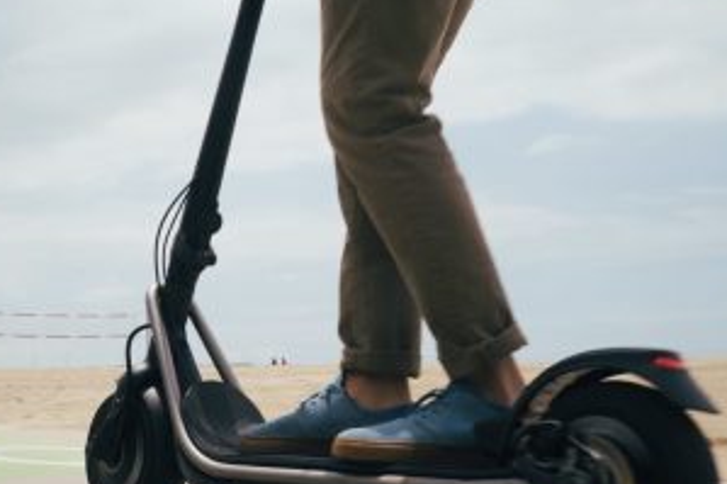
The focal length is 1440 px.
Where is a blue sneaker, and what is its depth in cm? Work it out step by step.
Pixel: (426, 431)
Edge pixels: (331, 453), (509, 409)
Size in pixels = √((509 - 331)² + (453 - 409)²) = 183 px
Real size ≈ 23.7 cm
Distance = focal length × real size / size in pixels = 1440 × 23.7 / 183 = 186.5 cm
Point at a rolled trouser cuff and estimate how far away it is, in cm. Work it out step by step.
Pixel: (482, 353)
Edge pixels: (443, 366), (523, 336)
Size in pixels = √((523 - 443)² + (366 - 336)²) = 85 px
Real size ≈ 11.1 cm
Distance = focal length × real size / size in pixels = 1440 × 11.1 / 85 = 188.0 cm
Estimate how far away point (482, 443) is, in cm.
182.0
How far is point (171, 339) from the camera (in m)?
2.391
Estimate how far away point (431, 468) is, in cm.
184.7
